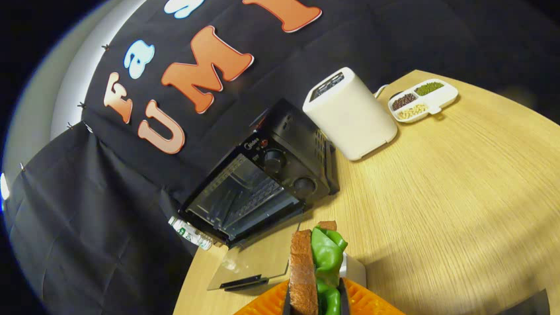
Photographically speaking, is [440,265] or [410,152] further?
[410,152]

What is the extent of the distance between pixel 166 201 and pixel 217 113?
66.6cm

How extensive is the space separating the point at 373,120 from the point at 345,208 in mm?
180

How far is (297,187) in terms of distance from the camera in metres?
0.358

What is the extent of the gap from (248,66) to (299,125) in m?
0.412

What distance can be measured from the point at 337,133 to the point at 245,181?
0.351 m

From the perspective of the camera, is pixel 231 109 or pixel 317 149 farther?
pixel 231 109

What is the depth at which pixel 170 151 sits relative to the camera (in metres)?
0.984

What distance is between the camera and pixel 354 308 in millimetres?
80

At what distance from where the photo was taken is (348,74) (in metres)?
0.352

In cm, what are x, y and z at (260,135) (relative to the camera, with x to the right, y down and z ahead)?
(-3.0, -3.8, 32.9)

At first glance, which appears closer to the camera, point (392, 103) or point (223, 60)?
point (392, 103)

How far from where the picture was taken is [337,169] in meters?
0.443

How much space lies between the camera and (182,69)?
2.427ft

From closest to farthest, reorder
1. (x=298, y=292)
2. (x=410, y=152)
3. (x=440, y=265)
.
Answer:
(x=298, y=292) → (x=440, y=265) → (x=410, y=152)

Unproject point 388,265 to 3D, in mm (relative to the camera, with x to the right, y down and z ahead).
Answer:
(122, 138, 195)

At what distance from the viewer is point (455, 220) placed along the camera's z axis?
0.168 metres

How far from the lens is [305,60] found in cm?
65.4

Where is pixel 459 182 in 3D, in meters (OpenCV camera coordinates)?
(0.216, 0.025, 0.197)

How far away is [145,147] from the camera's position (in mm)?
993

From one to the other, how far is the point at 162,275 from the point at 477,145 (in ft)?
4.124

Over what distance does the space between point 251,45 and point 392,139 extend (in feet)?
1.944

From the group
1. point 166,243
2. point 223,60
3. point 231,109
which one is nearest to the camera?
point 223,60
